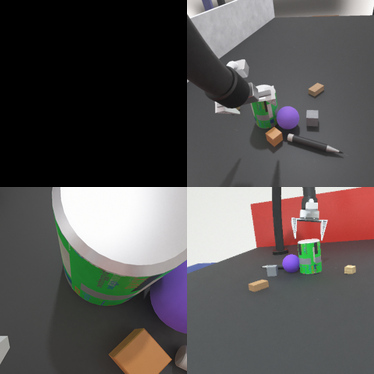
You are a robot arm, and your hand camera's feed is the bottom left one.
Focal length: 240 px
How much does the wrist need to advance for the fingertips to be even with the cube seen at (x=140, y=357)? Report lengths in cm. 6.0
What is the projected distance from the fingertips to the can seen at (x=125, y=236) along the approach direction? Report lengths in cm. 1.9
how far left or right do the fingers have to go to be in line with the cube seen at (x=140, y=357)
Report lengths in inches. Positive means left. -0.6
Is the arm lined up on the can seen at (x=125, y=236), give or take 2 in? yes
